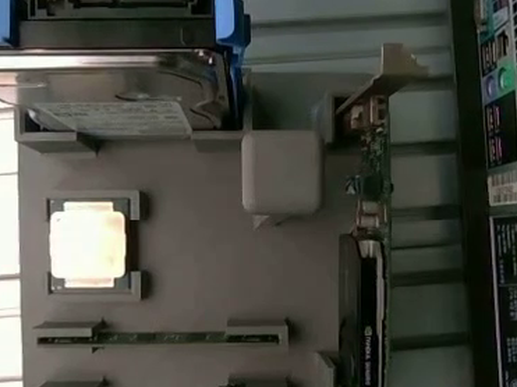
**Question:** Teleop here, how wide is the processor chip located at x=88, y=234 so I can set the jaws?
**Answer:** 1.7 in

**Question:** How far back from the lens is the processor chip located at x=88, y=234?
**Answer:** 12.3 in

